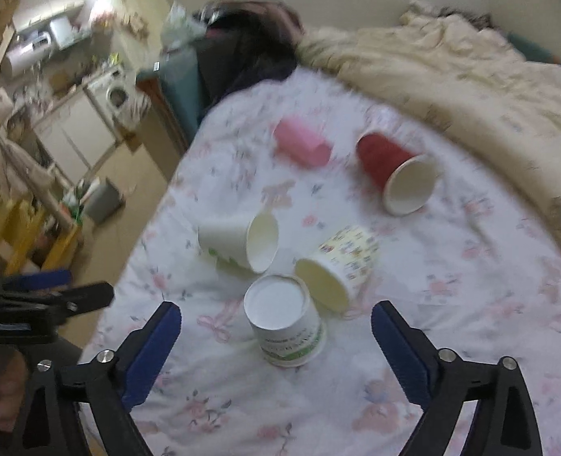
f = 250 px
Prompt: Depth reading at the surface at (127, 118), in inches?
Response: 28.1 in

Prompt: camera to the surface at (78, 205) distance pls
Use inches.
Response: 59.2 in

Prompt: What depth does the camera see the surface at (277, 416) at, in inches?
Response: 7.3 in

